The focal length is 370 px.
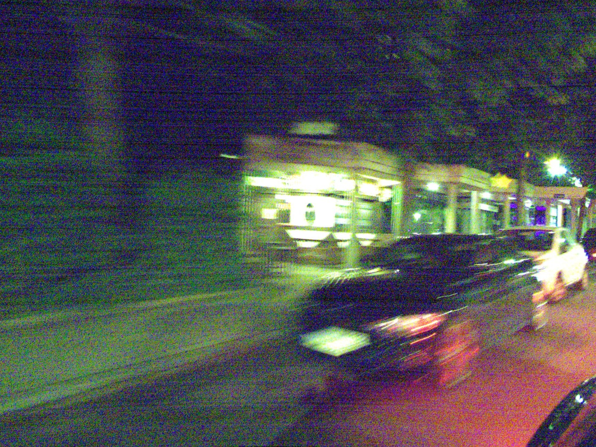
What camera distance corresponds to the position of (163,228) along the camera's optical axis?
6044 millimetres

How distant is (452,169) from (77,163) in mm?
12430

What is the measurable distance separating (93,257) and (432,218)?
56.1 feet

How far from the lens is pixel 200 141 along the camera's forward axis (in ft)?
32.5

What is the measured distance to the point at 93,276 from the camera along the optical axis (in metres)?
5.10

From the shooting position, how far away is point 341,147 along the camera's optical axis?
959 cm

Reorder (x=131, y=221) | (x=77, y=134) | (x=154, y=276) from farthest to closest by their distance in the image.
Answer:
(x=131, y=221) > (x=154, y=276) > (x=77, y=134)

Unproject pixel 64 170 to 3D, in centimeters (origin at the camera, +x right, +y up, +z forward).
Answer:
(-327, 72, 497)

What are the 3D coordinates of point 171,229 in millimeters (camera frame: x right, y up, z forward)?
(-2157, -94, 6193)

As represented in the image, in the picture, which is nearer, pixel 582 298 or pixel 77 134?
pixel 77 134

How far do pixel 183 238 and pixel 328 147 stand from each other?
15.7 ft

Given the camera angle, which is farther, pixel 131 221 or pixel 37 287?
pixel 131 221

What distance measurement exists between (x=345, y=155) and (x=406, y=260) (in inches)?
174

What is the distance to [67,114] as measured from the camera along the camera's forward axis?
5328 millimetres

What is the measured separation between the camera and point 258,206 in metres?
11.9

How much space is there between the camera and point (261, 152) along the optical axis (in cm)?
921

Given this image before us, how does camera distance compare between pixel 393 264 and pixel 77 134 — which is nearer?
pixel 393 264

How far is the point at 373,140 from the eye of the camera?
9.78m

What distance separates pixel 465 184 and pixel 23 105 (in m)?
14.6

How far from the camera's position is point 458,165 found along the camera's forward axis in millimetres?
13662

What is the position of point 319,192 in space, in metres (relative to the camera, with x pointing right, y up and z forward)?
(0.67, 0.95, 11.94)

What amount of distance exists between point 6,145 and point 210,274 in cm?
368

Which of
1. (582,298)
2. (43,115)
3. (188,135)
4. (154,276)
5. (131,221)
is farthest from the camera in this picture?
(188,135)
